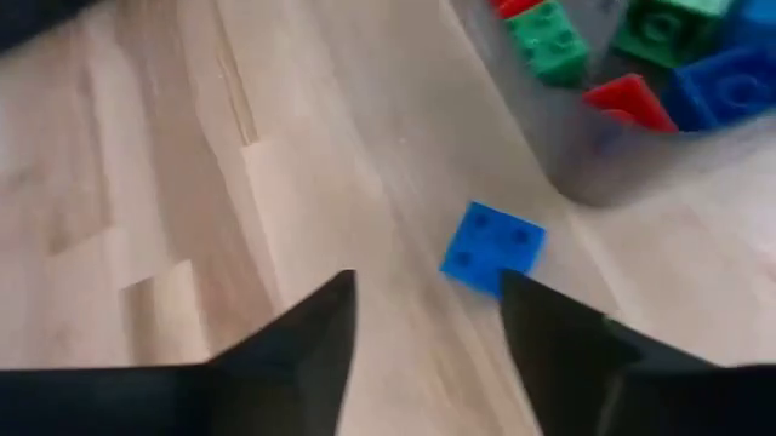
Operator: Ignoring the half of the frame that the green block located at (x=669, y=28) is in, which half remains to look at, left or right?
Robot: left
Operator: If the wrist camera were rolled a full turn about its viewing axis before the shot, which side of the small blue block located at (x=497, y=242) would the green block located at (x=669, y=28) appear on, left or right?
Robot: right
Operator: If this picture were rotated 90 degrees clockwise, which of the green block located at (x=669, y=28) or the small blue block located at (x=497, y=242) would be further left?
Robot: the small blue block
